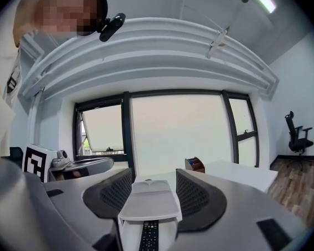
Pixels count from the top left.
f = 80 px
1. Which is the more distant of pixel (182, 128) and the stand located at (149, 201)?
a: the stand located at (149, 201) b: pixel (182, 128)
b
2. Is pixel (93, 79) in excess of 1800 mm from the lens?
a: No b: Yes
a
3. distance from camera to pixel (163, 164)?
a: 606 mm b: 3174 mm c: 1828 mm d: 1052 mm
d
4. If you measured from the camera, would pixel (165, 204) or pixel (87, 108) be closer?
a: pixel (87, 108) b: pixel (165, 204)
b
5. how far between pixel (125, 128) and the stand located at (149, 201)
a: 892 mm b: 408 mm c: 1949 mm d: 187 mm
a
